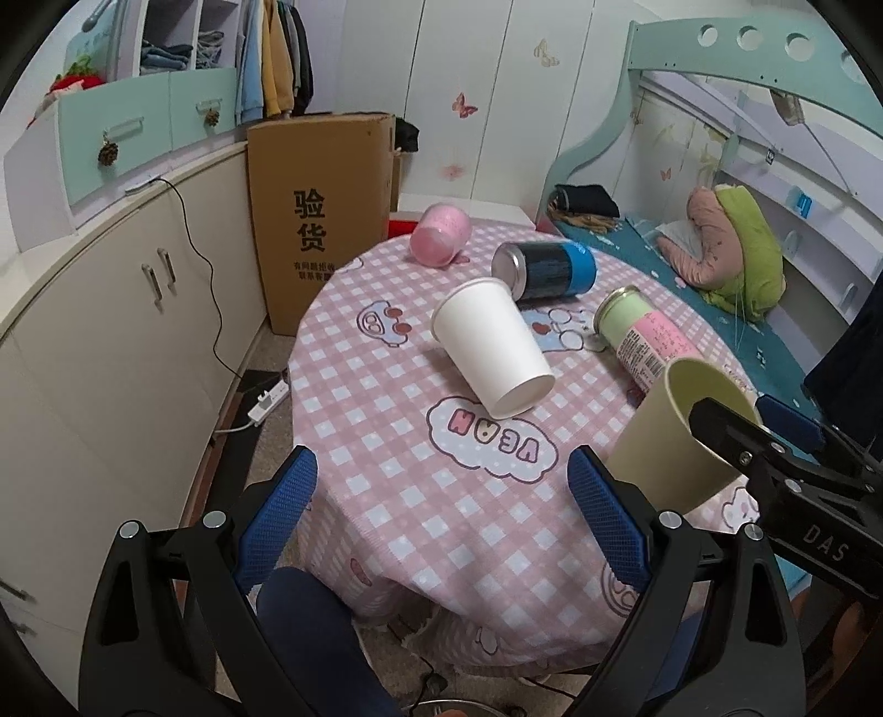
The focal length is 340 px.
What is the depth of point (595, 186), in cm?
144.3
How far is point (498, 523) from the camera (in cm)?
18.8
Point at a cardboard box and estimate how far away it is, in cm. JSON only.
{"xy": [320, 215], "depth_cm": 96.7}
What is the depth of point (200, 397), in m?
0.78
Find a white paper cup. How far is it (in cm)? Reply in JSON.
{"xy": [490, 347], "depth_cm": 22.9}
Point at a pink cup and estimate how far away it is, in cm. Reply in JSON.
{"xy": [438, 235], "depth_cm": 37.3}
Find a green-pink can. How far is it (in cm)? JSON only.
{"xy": [640, 336], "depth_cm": 27.2}
